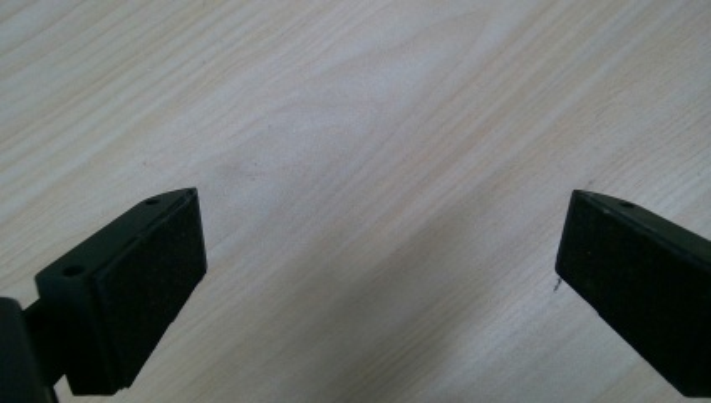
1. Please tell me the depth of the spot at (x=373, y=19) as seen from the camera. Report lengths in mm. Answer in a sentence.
The z-distance from the camera to the spot at (x=373, y=19) is 148 mm.
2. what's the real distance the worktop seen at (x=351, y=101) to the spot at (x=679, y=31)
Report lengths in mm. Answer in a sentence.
In the real scene, the worktop seen at (x=351, y=101) and the spot at (x=679, y=31) are separated by 131 mm, point to point.
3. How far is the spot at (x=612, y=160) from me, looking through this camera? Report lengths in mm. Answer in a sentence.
The spot at (x=612, y=160) lies at roughly 134 mm from the camera.
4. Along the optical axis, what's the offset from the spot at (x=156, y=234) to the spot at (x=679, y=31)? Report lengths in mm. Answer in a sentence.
Depth-wise, the spot at (x=679, y=31) exceeds the spot at (x=156, y=234) by 66 mm.
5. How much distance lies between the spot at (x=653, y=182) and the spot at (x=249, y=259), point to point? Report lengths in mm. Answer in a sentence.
In the real scene, the spot at (x=653, y=182) and the spot at (x=249, y=259) are separated by 152 mm, point to point.
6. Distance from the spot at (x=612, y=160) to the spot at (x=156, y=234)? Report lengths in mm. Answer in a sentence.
The distance of the spot at (x=156, y=234) from the spot at (x=612, y=160) is about 151 mm.
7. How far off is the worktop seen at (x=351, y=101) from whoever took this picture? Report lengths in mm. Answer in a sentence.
The distance from the camera to the worktop seen at (x=351, y=101) is 143 mm.
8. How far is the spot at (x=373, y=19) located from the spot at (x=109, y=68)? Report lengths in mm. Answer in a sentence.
The spot at (x=373, y=19) and the spot at (x=109, y=68) are 111 mm apart.
